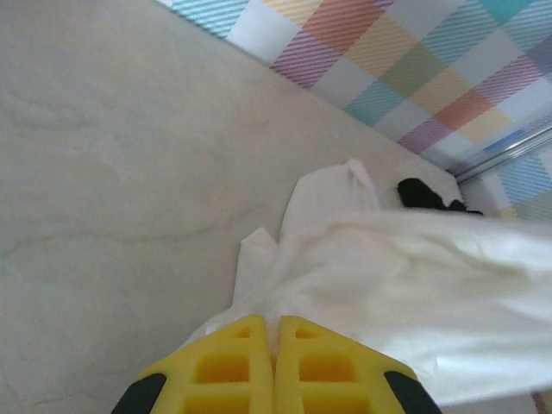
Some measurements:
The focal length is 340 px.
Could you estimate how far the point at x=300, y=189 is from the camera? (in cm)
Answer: 46.6 centimetres.
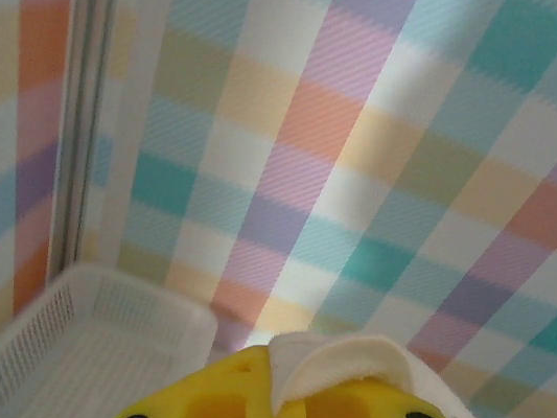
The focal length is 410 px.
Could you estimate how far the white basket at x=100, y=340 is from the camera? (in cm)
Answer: 68.2 centimetres.
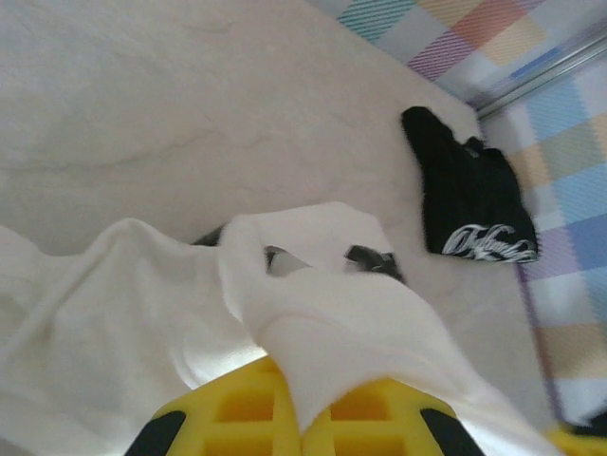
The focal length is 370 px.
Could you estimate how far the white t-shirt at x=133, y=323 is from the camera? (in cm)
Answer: 23.2 centimetres.
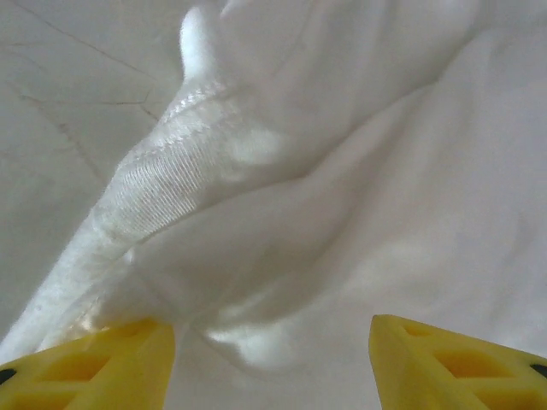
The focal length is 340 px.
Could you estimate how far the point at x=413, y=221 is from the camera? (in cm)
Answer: 13.6 centimetres.
